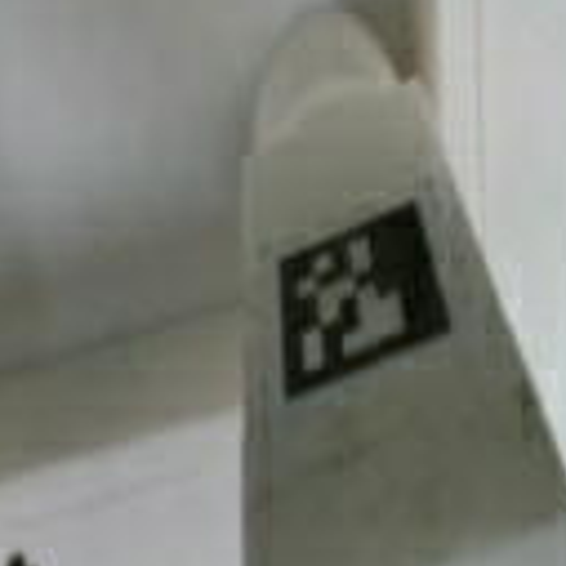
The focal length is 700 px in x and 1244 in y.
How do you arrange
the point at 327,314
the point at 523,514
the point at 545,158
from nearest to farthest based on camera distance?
1. the point at 523,514
2. the point at 327,314
3. the point at 545,158

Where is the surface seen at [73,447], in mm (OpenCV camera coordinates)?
(-44, 19, 148)

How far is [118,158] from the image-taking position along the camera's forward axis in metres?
0.157

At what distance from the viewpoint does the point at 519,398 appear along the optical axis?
7.7 cm

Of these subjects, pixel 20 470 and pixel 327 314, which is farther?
pixel 20 470

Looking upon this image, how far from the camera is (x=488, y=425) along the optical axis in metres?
0.076

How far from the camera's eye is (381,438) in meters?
0.080

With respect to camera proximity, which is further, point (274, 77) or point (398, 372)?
point (274, 77)

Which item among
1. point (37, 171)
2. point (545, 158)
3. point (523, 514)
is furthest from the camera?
point (37, 171)

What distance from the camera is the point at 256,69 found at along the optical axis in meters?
0.154

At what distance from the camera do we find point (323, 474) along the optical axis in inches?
3.11

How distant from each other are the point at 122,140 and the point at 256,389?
78mm

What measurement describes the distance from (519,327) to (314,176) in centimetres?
5.5

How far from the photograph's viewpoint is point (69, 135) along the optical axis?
0.155 m

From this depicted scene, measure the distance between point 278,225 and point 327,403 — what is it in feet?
0.096

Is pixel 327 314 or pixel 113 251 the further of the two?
pixel 113 251

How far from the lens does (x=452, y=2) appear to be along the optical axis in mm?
127

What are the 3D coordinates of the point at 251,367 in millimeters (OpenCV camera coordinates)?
(-4, 6, 93)

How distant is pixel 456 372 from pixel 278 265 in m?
0.031

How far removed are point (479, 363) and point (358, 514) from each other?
0.061 feet

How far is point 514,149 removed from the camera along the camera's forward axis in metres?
0.135

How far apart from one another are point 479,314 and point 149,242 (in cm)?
9.4

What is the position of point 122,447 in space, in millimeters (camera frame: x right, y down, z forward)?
(-33, 19, 146)
